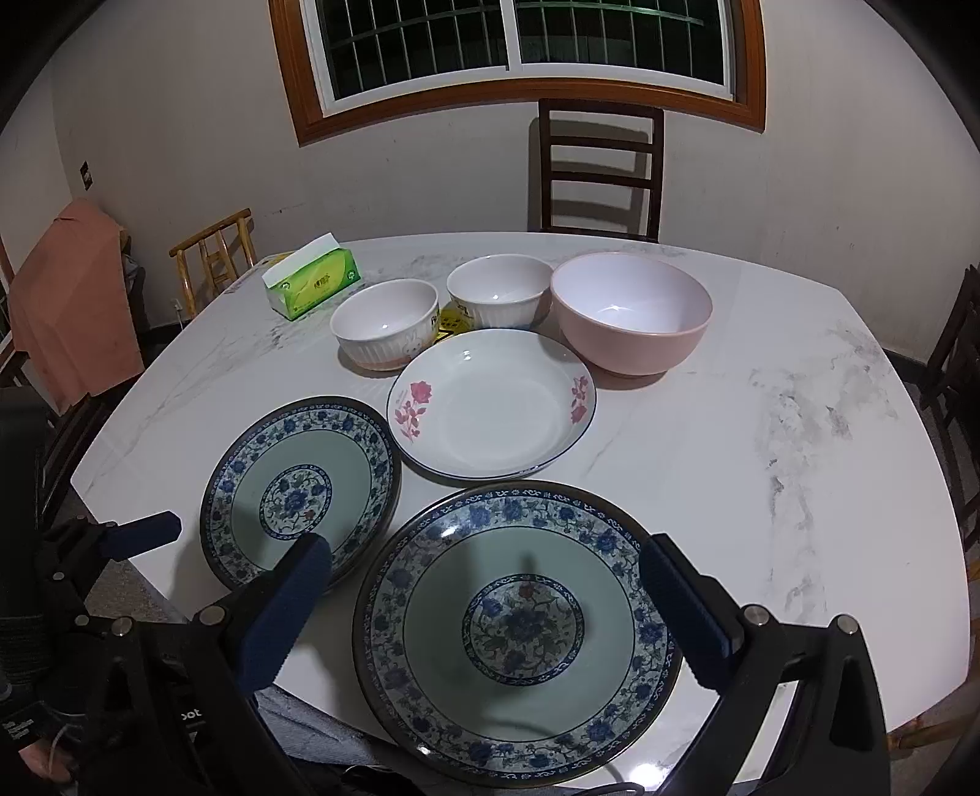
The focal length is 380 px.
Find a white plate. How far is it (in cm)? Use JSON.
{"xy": [491, 405], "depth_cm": 33.2}
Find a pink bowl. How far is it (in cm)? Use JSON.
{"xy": [631, 313], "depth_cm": 37.2}
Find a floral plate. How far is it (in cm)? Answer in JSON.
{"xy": [318, 465], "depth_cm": 30.2}
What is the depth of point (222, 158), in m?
0.98
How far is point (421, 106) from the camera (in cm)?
83.3
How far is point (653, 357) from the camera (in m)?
0.27
